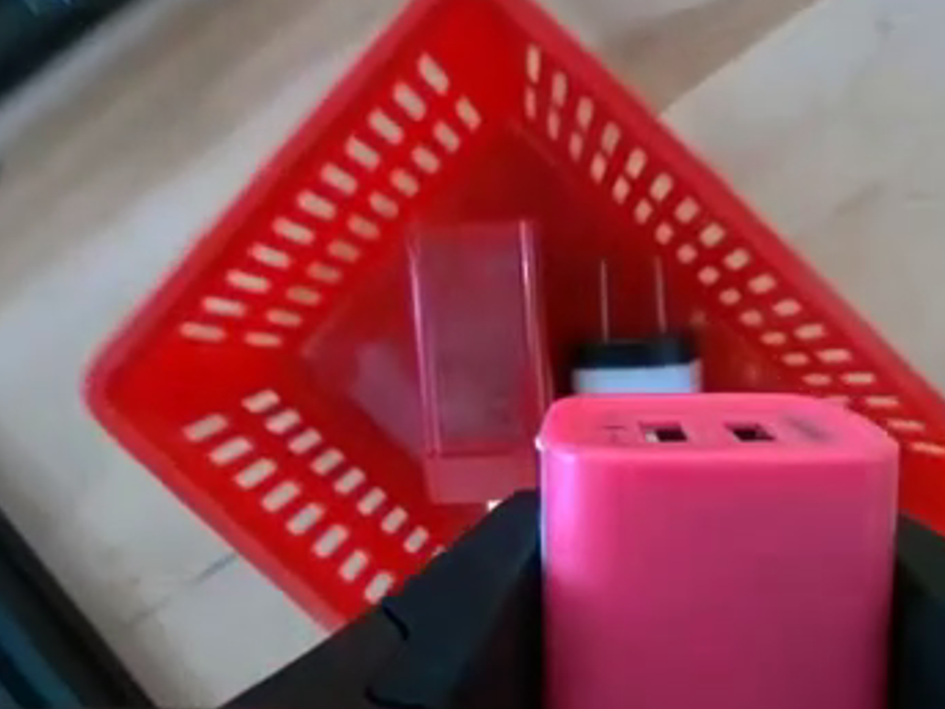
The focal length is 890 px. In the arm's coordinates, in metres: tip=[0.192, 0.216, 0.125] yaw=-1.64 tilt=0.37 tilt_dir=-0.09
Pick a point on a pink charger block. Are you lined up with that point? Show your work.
Pink charger block: pixel (715, 614)
Spot straight below the gripper: (689, 549)
Gap right in the picture ≈ 0.000 m
Gap up in the picture ≈ -0.001 m
Picture right, in the arm's axes = (cos(yaw), sin(yaw)) = (cos(-1.64), sin(-1.64)) = (-0.069, -0.998)
Picture up, in the arm's axes = (-sin(yaw), cos(yaw)) = (0.998, -0.069)
Move = gap right × picture right + gap up × picture up = 0.000 × (-0.069, -0.998) + (-0.001) × (0.998, -0.069) = (-0.001, 0.000) m
New position = tip + move = (0.192, 0.216) + (-0.001, 0.000) = (0.191, 0.216) m
Distance to move = √((-0.001)² + 0.000²) = 0.001 m
Lined up (within 0.02 m)? 0.001 < 0.02, so yes
